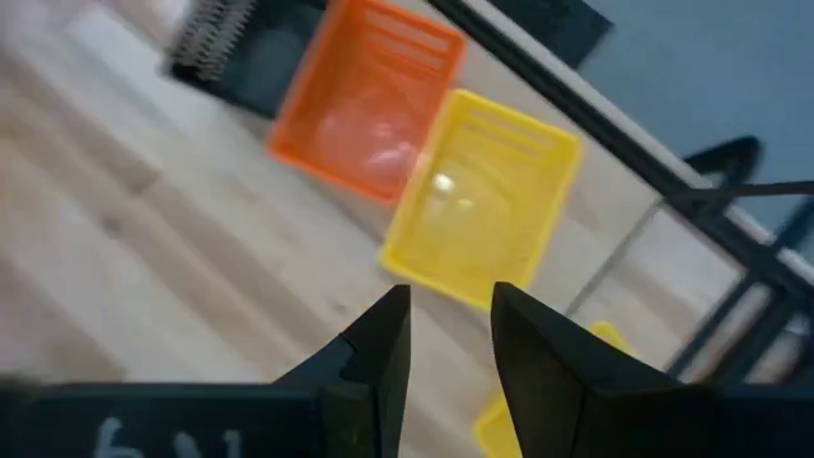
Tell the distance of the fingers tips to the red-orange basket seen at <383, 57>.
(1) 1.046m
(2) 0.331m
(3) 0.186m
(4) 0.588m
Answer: (2)
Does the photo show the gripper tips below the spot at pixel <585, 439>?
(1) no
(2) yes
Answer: (1)
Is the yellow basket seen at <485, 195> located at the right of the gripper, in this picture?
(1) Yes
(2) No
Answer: (1)
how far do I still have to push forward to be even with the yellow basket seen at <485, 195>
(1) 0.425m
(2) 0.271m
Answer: (2)
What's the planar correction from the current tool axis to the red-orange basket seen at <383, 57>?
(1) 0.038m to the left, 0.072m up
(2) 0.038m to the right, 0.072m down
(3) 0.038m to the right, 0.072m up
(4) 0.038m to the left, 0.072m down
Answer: (1)
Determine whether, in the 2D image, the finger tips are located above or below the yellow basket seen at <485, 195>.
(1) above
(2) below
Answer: (2)
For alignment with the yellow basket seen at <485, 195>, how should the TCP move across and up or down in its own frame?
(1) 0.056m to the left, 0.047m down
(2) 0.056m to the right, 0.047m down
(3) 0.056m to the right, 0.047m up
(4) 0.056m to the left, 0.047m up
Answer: (2)
